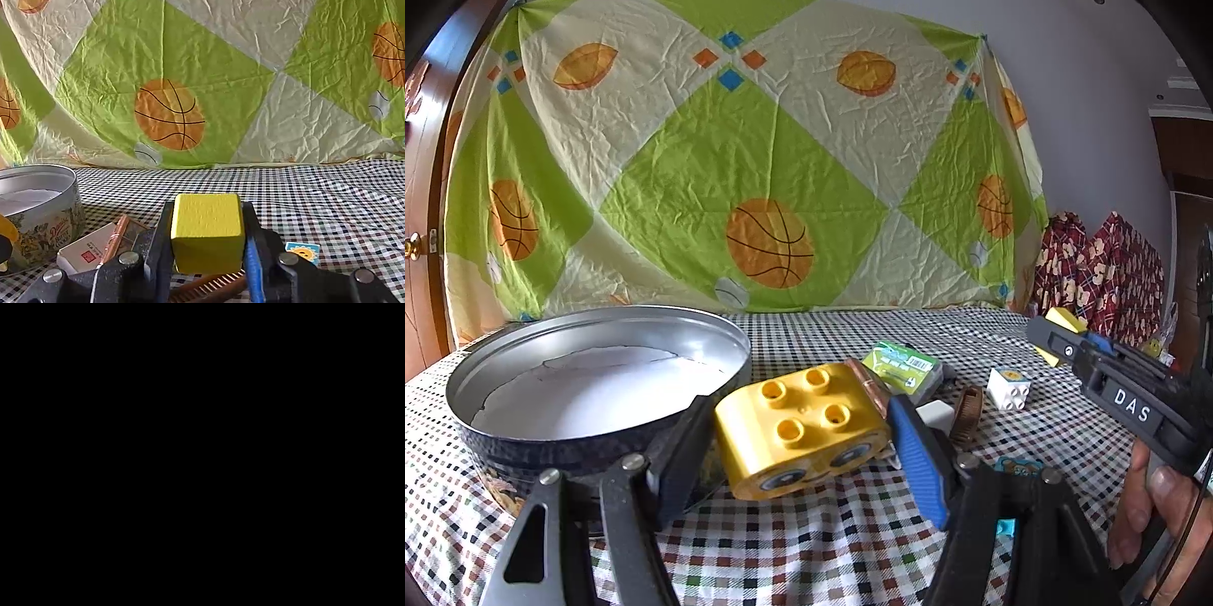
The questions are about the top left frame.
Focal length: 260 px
object width the matte yellow foam-like cube at (207, 231) (inches): 1.1
depth to the matte yellow foam-like cube at (207, 231) (inches): 3.6
